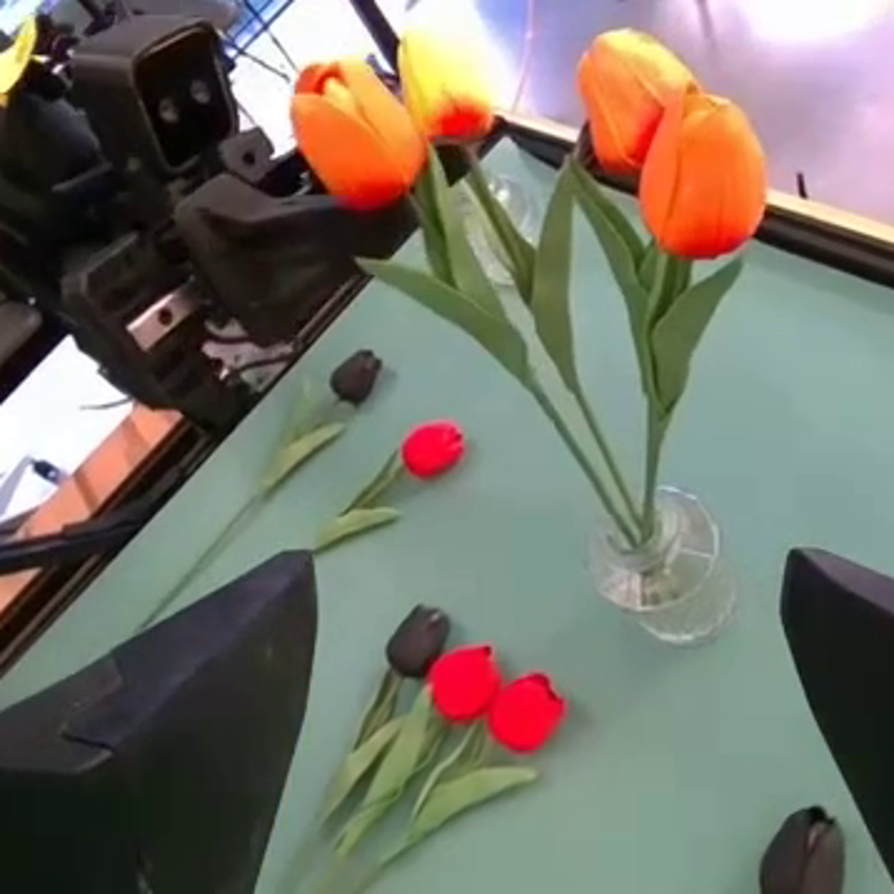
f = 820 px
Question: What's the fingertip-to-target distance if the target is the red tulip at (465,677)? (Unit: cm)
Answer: I'd put it at 39.7 cm.

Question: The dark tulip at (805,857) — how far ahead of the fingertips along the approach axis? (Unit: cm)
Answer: 17.5 cm in the pointing direction.

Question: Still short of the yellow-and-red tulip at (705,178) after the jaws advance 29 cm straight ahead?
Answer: No.

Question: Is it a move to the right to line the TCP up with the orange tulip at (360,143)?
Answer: No.

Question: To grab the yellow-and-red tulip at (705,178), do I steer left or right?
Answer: Hmm, right.

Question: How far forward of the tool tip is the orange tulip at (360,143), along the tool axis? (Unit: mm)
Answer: I'd say 184 mm.

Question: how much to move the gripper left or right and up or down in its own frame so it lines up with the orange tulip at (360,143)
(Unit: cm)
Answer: The in-plane displacement from the gripper axis to the orange tulip at (360,143) amounts to 5.3 cm to the left and 5.5 cm up.

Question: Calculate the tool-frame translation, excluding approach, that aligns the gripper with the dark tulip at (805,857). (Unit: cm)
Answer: The alignment correction needed for the dark tulip at (805,857) in the gripper frame is 12.8 cm to the right and 24.1 cm down.

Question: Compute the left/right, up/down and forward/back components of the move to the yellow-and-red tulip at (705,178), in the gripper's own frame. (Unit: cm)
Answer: Shift 4.5 cm to the right, 4.6 cm up and 12.6 cm forward.

